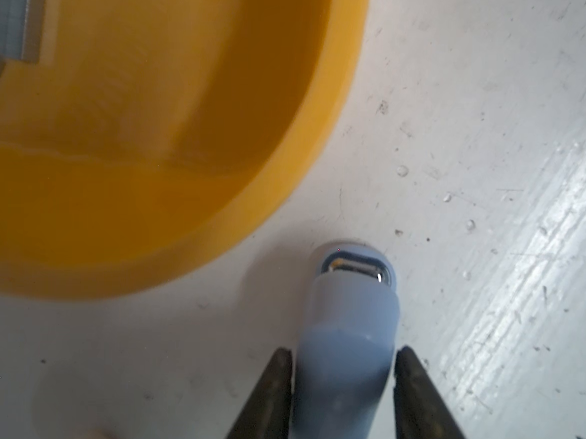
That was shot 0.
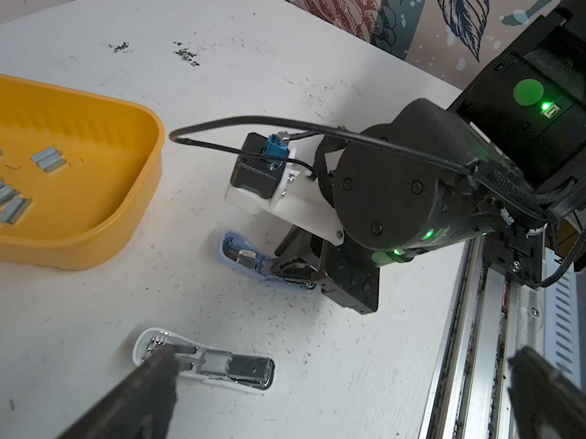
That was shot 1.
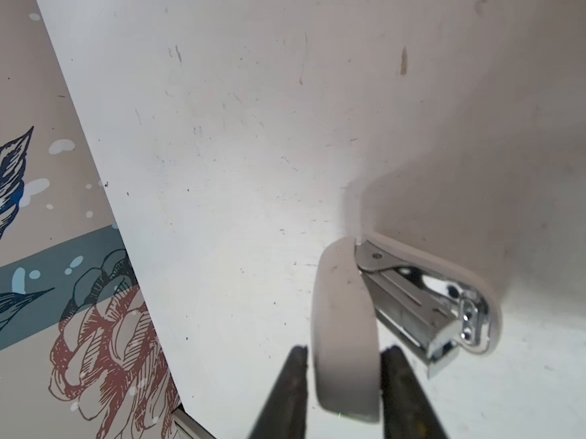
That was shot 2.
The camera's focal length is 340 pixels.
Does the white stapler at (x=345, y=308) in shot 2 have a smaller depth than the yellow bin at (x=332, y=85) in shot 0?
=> nope
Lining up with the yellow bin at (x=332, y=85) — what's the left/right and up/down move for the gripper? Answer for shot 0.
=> 0.1 cm to the left, 7.5 cm up
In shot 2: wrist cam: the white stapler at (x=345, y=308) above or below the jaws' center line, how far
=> 1.3 cm up
